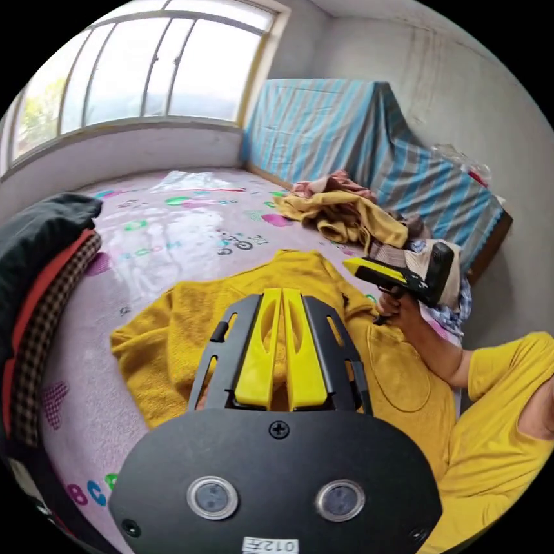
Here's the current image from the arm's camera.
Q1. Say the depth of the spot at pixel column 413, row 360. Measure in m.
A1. 0.344 m

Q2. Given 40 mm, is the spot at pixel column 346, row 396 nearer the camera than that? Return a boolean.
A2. False

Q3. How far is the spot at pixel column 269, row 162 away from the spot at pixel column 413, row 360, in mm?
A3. 1687 mm

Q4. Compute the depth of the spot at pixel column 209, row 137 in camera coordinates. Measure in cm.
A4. 138.1 cm

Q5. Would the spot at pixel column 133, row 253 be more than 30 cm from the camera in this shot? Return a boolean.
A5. True

